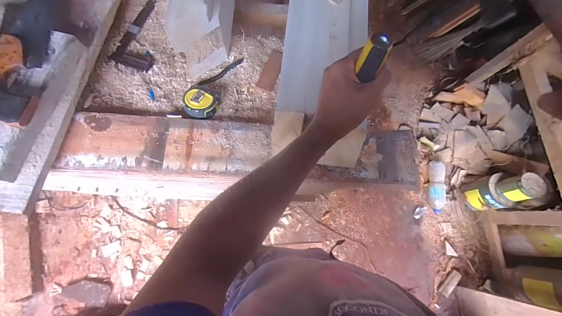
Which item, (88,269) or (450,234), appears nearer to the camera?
(88,269)

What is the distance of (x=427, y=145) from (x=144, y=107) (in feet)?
4.776

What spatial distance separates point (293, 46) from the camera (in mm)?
481

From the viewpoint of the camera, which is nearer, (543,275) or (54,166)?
(54,166)

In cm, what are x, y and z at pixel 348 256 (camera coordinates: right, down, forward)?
(34.2, 50.3, 122.8)

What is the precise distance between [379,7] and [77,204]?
2131mm

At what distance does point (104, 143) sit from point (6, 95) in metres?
0.151

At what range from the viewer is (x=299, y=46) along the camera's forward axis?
18.98 inches

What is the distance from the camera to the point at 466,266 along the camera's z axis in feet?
4.169

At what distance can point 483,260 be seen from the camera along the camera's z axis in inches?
50.35

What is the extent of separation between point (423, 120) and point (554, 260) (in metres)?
0.874

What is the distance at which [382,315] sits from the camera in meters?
0.259

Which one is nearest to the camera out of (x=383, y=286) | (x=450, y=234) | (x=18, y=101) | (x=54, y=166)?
(x=383, y=286)

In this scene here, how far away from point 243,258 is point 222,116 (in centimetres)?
33.2

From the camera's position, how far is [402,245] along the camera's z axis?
128.1cm

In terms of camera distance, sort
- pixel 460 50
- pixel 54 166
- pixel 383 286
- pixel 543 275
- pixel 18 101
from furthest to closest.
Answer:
1. pixel 460 50
2. pixel 543 275
3. pixel 54 166
4. pixel 18 101
5. pixel 383 286

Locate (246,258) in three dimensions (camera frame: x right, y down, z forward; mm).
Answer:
(-41, 118, 285)

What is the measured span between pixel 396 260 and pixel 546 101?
50.67 inches

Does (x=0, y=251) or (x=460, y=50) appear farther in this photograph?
(x=460, y=50)

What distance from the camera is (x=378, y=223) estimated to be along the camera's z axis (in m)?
1.311

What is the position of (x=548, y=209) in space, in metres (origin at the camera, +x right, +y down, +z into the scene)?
(1.112, 0.215, 1.003)

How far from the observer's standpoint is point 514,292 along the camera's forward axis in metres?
1.155

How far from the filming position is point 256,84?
0.556 m
